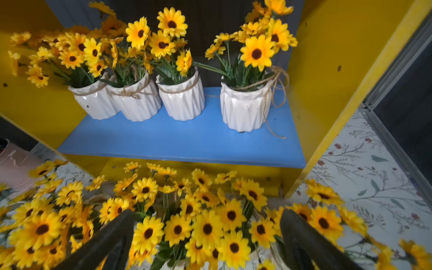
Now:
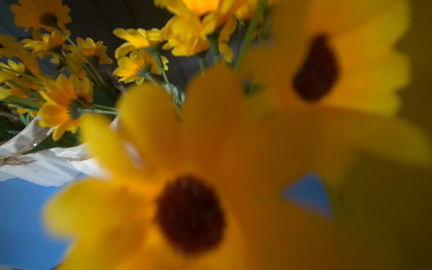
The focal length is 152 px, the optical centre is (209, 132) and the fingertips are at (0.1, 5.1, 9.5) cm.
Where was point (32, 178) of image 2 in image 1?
[132, 112]
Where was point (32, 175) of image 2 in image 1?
[135, 108]
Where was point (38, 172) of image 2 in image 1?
[139, 106]
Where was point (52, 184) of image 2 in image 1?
[139, 119]
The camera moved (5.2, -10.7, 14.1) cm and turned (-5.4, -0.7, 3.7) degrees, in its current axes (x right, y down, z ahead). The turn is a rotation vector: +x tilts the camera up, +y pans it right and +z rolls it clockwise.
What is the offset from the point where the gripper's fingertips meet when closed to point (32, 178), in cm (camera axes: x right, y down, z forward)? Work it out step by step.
In image 1: (132, 112)
Lens distortion: small
With the camera's turn undone = (132, 112) rotated by (5.4, 0.7, -3.7) degrees = (132, 102)
Shift in x = 132 - 32 = 100 px
Pixels from centre = 132 - 209 = -77 px
Depth = (focal length * move right - pixels from centre * move ahead) / shift = (152 * 5.2 - (-77) * 14.1) / 100 = (790.4 - (-1085.7)) / 100 = 1876.1 / 100 = 18.8 cm
Right of the camera: about -22.0 cm
Down from the camera: about 5.4 cm
From the fingertips = (right, down, depth) - fingertips = (-22.0, 5.4, 18.8) - (0.1, 5.1, 9.5) = (-22.1, 0.3, 9.3) cm
Between the fingers? no
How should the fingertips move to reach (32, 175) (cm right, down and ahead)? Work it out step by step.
In image 1: (135, 108)
Lens distortion: small
With the camera's turn undone = (135, 108) rotated by (5.4, 0.7, -3.7) degrees = (134, 98)
Shift in x = 134 - 32 = 102 px
Pixels from centre = 134 - 209 = -75 px
Depth = (focal length * move right - pixels from centre * move ahead) / shift = (152 * 5.2 - (-75) * 14.1) / 102 = (790.4 - (-1057.5)) / 102 = 1847.9 / 102 = 18.1 cm
Right of the camera: about -21.2 cm
Down from the camera: about 4.8 cm
From the fingertips = (right, down, depth) - fingertips = (-21.2, 4.8, 18.1) - (0.1, 5.1, 9.5) = (-21.3, -0.3, 8.6) cm
Between the fingers? no
